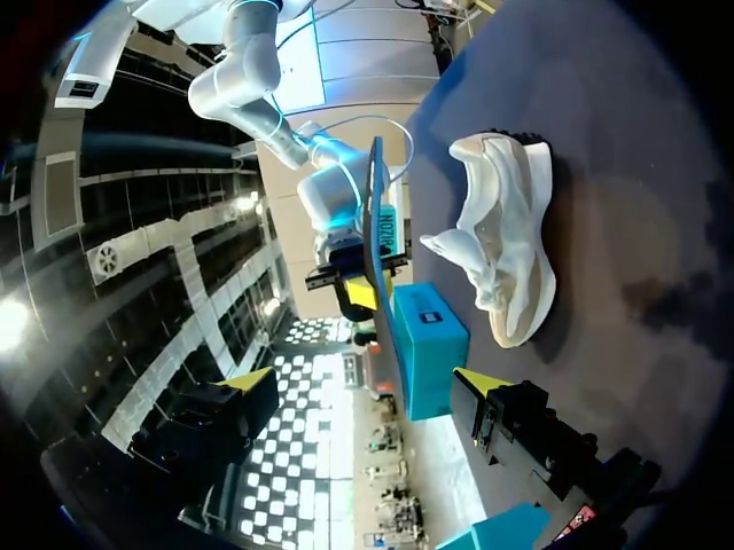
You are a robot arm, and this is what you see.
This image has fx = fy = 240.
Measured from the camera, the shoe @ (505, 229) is 22.4 cm away.
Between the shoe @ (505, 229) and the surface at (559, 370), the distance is 19.7 cm.
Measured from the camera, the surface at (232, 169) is 603.6 cm away.
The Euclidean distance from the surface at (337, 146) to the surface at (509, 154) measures 41.9 cm.
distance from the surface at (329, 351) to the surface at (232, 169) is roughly 660.6 cm
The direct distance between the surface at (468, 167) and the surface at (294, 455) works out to 745.5 cm.
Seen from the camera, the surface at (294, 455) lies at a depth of 531.2 cm.
